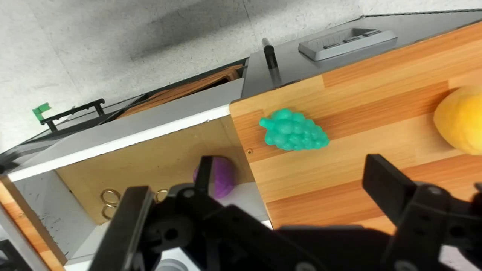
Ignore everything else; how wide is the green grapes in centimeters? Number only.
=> 4.1
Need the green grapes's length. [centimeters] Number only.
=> 6.0
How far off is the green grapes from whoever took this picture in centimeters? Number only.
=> 27.7
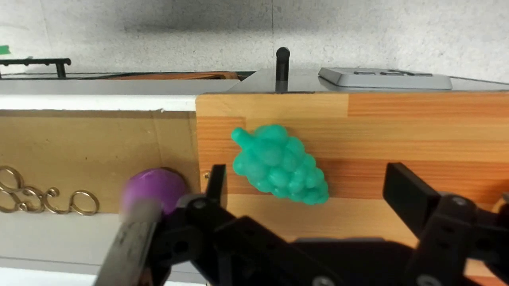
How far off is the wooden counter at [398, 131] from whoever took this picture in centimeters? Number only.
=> 20.2
